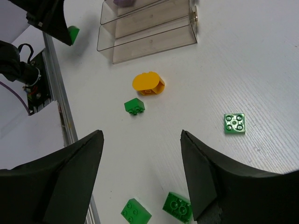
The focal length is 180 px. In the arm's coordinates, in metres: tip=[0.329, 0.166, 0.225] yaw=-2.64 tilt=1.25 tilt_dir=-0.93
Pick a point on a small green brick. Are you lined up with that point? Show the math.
Small green brick: at (134, 106)
Where the gripper would land if it went straight down: (192, 159)
Error right in the image ≈ -0.105 m
Error up in the image ≈ 0.108 m
Image right, in the arm's axes = (cos(yaw), sin(yaw)) = (cos(-2.64), sin(-2.64)) = (-0.877, -0.481)
Image up, in the arm's axes = (-sin(yaw), cos(yaw)) = (0.481, -0.877)
Move = error right * image right + error up * image up = -0.105 * (-0.877, -0.481) + 0.108 * (0.481, -0.877) = (0.144, -0.044) m
Target = tip + move = (0.329, 0.166) + (0.144, -0.044) = (0.473, 0.122) m
Length of the move = sqrt(0.144^2 + (-0.044)^2) = 0.151 m
Lined up (within 0.02 m)? 0.151 >= 0.02, so no
